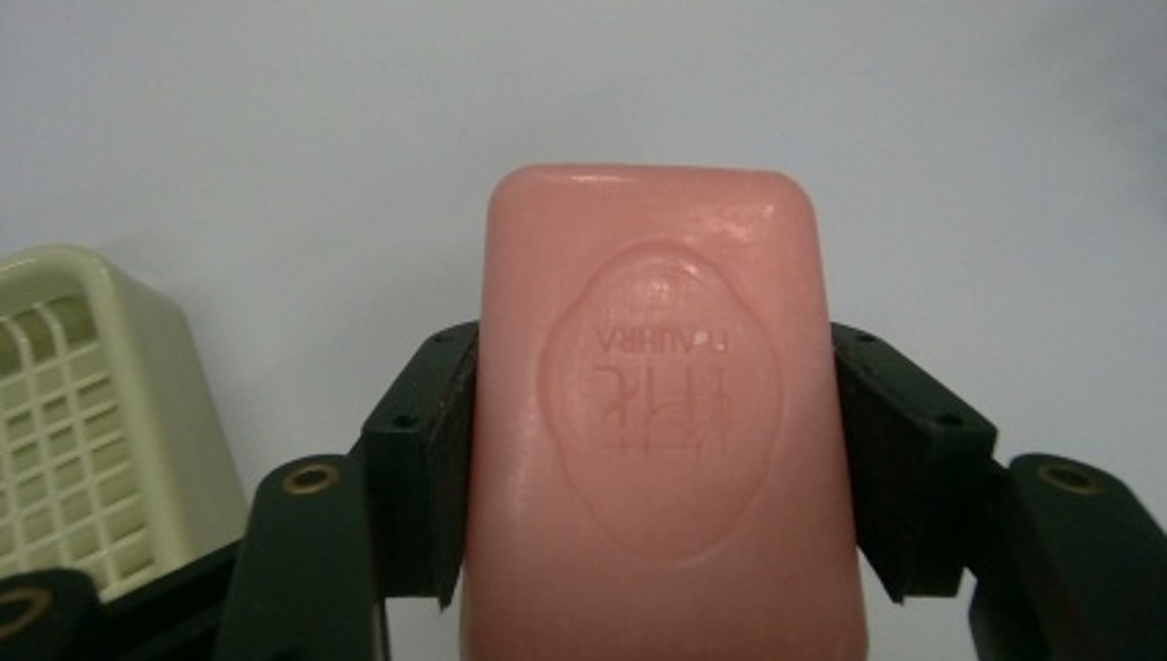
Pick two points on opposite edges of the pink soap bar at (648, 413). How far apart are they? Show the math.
Physical size ≈ 4.8 cm
Edge pixels: (477, 413), (838, 413)
Apparent size = 838 − 477 = 361 px
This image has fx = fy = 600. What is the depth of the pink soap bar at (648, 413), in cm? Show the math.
Depth = focal length × physical size ÷ apparent size = 600 × 4.8 ÷ 361 = 8.0 cm
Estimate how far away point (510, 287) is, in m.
0.081
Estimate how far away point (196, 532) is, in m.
0.138
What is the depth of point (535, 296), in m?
0.081
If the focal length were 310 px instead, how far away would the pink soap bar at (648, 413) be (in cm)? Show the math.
Depth = focal length × physical size ÷ apparent size = 310 × 4.8 ÷ 361 = 4.1 cm
